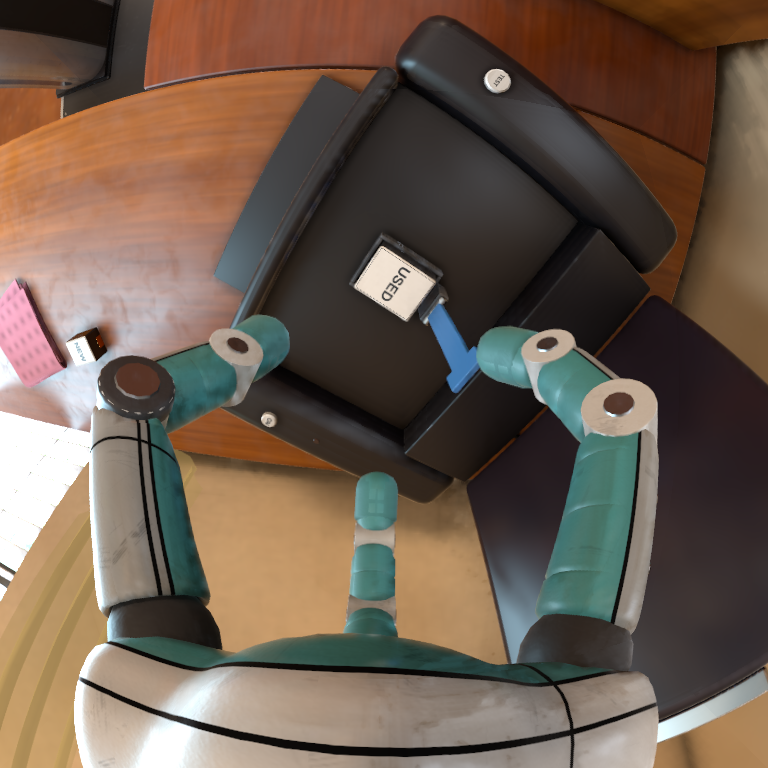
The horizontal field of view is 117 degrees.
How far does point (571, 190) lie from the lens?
0.231 meters

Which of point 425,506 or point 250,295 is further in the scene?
point 425,506

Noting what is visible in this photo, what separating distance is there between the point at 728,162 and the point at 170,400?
57.7cm

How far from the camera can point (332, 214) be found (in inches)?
10.90

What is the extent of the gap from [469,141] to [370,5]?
0.616ft

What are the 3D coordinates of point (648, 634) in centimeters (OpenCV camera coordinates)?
(15.6, 14.8, 14.7)

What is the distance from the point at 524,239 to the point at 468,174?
0.235 feet

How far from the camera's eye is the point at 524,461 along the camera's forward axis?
31.5 centimetres

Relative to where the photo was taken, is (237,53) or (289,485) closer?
(237,53)

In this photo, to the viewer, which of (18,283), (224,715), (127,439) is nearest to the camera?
(224,715)

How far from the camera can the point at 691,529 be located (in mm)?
158

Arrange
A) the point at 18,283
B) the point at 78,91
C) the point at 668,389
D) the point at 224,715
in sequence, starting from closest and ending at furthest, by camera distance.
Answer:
the point at 224,715 → the point at 668,389 → the point at 18,283 → the point at 78,91

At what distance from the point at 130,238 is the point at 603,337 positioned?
512 millimetres

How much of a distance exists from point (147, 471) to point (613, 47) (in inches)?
19.21

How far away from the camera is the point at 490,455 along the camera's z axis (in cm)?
36.4

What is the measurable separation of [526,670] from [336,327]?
0.314 m

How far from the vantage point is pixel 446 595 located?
1.350 ft

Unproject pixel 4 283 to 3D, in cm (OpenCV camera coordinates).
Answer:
(-60.5, -16.0, 36.3)

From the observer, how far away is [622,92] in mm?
251

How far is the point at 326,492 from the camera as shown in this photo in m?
0.542

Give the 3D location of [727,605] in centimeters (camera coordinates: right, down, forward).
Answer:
(18.4, 11.9, 11.5)

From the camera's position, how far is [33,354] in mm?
420

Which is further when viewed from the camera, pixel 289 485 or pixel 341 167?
pixel 289 485
